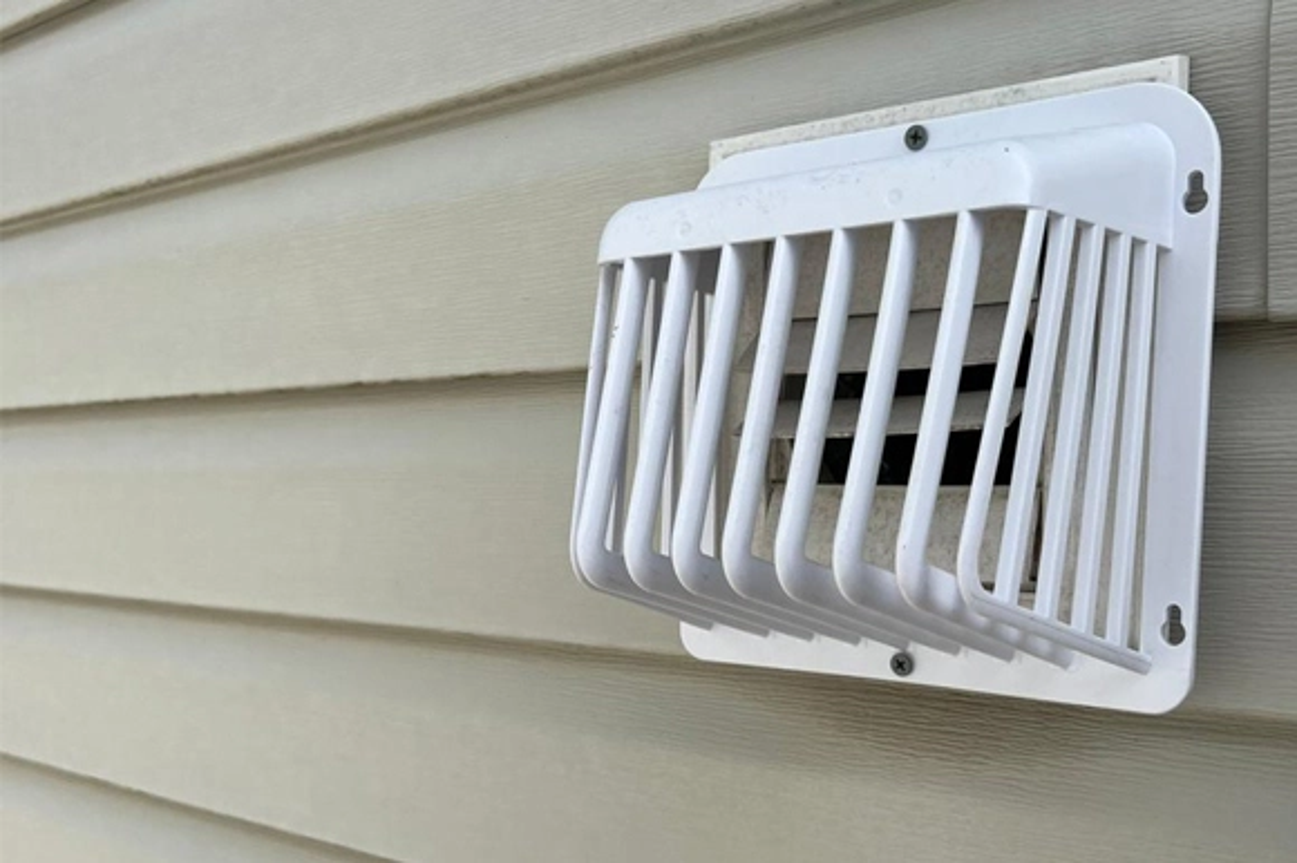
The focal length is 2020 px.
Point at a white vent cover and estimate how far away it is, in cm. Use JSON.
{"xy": [1065, 412], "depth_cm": 58.9}
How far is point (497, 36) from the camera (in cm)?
83.2
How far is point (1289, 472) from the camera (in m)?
0.606
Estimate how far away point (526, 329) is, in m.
0.823
